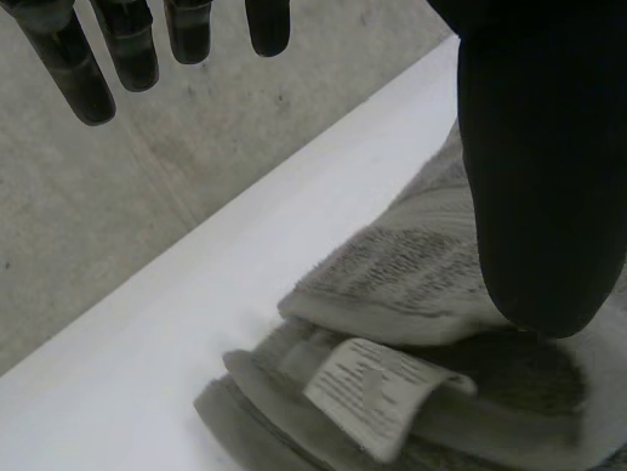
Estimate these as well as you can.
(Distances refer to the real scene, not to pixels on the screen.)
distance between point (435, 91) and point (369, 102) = 5 inches
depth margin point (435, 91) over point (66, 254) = 4 inches
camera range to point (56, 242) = 22 inches
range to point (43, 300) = 22 inches
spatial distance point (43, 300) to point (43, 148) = 7 inches
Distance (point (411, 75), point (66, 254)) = 23 inches
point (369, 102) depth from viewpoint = 30 inches
